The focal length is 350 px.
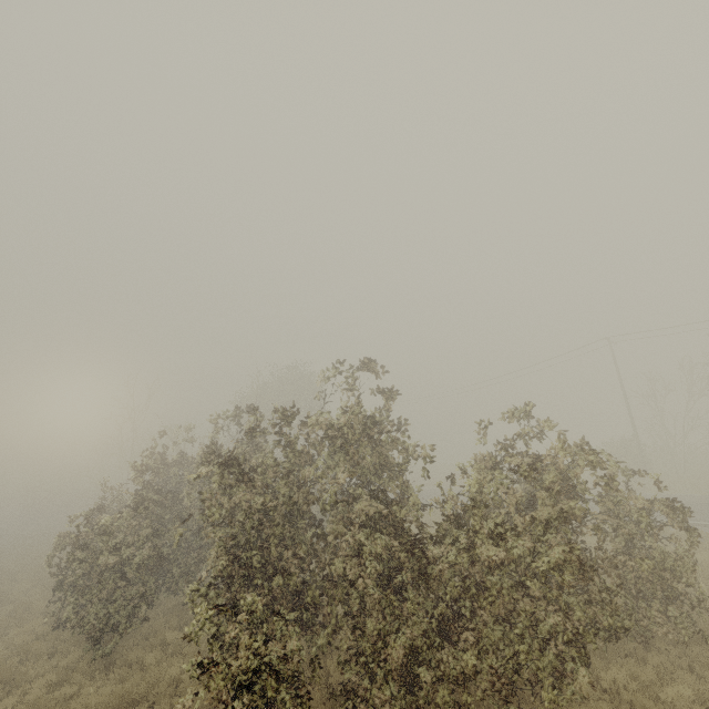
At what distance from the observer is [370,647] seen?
6.62m

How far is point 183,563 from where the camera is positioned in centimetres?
1298

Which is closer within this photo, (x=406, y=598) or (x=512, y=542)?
(x=512, y=542)

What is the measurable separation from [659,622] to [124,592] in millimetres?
14603

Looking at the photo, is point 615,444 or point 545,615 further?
point 615,444

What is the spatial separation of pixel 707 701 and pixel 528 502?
420 centimetres

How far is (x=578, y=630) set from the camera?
620cm

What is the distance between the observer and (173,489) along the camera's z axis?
15.9m

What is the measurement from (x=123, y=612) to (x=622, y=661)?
1308 centimetres

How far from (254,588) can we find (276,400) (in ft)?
87.9

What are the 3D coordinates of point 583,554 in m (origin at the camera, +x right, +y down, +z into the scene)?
(4.74, 4.14, 7.35)

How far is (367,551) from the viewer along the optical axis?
23.0 ft

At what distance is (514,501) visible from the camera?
21.9ft

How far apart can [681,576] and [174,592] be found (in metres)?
15.0

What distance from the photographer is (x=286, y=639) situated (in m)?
5.79

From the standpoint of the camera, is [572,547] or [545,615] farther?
[545,615]

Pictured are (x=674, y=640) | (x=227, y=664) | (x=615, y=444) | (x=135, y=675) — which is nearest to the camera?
(x=227, y=664)

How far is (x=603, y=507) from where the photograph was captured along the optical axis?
31.5ft

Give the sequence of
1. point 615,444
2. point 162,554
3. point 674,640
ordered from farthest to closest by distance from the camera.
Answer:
point 615,444 → point 162,554 → point 674,640

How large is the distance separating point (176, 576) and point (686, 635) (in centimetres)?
1419

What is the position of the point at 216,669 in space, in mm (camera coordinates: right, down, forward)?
(-1734, 3963, 4457)
